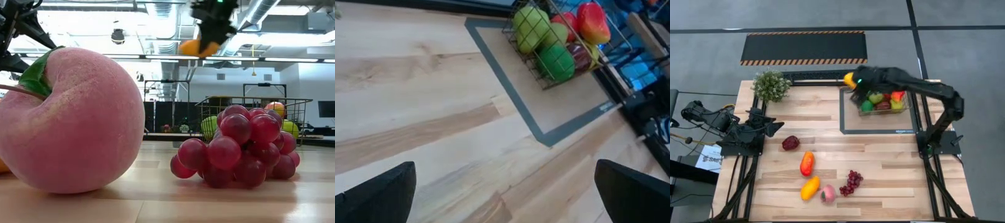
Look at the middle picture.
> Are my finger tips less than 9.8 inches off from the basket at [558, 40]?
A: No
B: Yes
A
